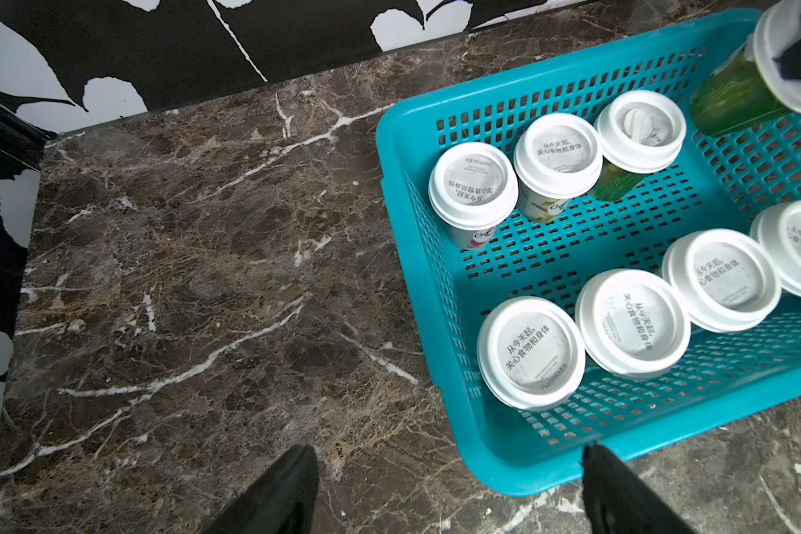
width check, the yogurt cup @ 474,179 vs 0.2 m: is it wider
No.

